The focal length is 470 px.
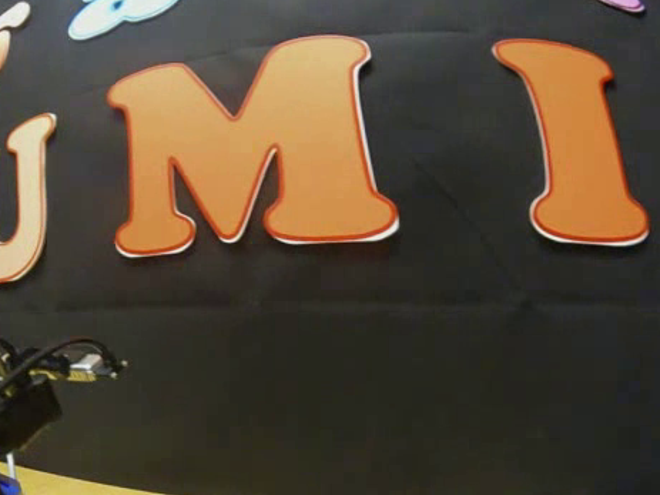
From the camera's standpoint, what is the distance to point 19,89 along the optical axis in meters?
0.67

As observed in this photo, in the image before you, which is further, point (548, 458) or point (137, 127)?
point (137, 127)

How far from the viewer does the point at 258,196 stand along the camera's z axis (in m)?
0.54

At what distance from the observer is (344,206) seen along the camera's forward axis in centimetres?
51.8

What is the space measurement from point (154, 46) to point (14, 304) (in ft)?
1.77

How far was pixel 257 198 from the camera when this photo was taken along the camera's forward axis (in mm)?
542

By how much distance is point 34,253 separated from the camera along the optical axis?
24.52 inches

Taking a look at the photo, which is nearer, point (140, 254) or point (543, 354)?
point (543, 354)

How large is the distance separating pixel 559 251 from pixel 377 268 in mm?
216

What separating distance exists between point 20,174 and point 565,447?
93.5cm

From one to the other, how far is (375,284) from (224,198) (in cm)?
21.6

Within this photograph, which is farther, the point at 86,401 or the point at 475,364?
the point at 86,401

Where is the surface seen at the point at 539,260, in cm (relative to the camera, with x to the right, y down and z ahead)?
(23.8, 0.2, 47.7)

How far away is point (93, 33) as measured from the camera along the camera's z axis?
64.7cm

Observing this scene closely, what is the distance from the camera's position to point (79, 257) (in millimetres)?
602

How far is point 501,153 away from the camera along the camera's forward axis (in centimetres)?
48.9

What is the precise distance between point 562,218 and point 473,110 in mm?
165

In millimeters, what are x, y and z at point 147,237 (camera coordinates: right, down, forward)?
(-240, -22, 575)

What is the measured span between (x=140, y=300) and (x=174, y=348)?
91 millimetres

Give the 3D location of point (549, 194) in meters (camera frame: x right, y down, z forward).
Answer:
(0.251, -0.081, 0.474)

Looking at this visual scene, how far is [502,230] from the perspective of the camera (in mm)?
487
